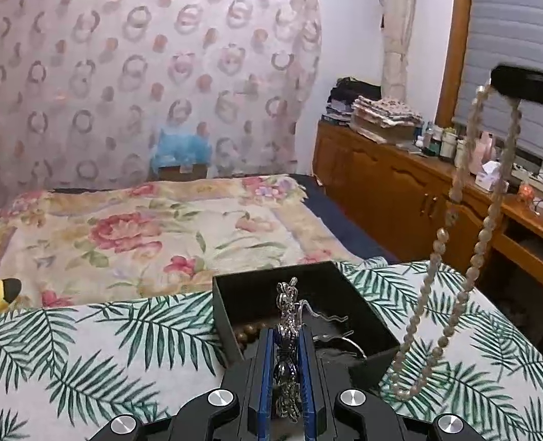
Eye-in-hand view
Query: Where along the depth axis is point <216, 433>, counting from the camera, in m?
Result: 0.06 m.
Query: Where along the depth axis is point <230, 69>, counting from the camera, in m?
Result: 1.89 m.
Query: Where along the depth axis is point <466, 199>, counting from the camera, in m?
Result: 1.20 m.
Query: Where along the depth axis is point <383, 286>, counting from the camera, in m?
Result: 0.39 m.
Query: Where along the depth axis is point <350, 88>, counting from the camera, in m?
Result: 1.97 m.
